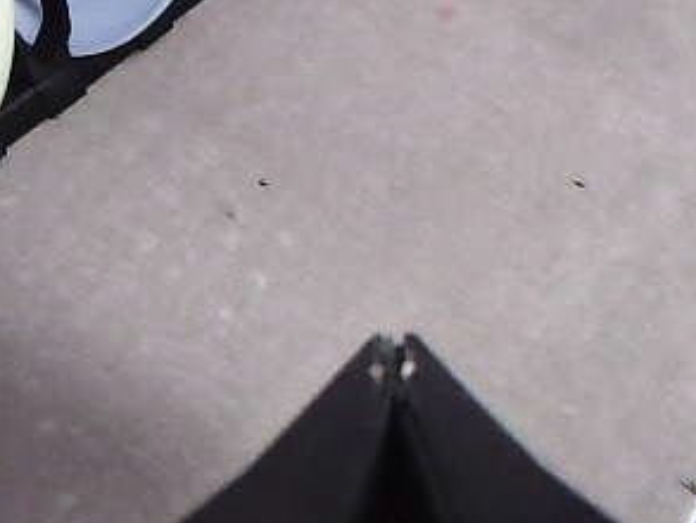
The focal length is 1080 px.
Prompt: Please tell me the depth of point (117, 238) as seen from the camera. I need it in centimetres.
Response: Point (117, 238) sits about 52.4 centimetres away.

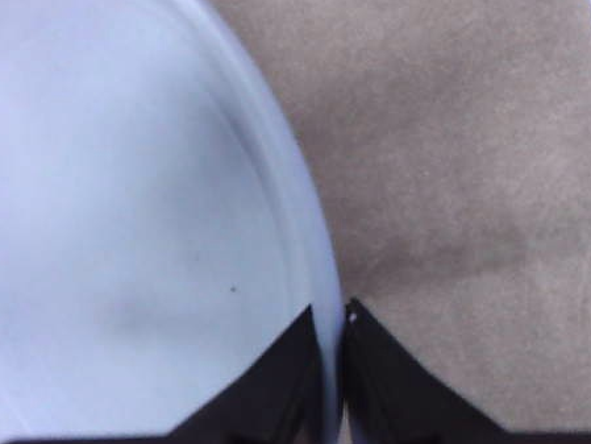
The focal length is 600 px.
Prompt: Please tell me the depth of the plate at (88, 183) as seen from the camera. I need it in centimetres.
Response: The plate at (88, 183) sits about 17.2 centimetres away.

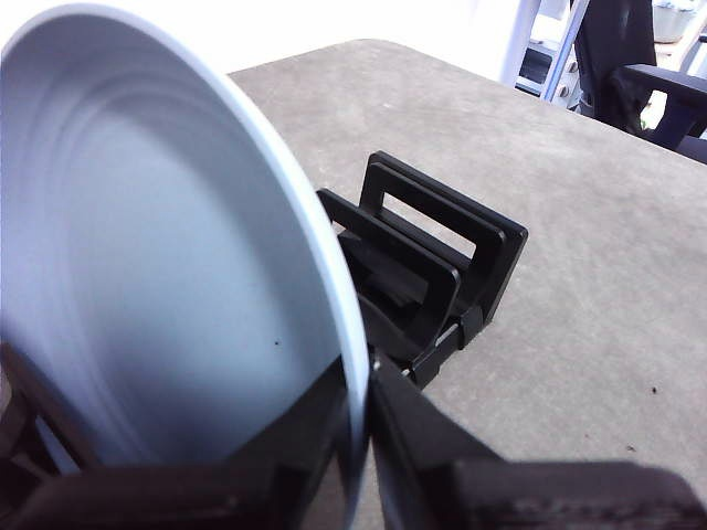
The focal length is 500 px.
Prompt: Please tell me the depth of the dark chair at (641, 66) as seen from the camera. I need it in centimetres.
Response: The dark chair at (641, 66) sits about 107.8 centimetres away.

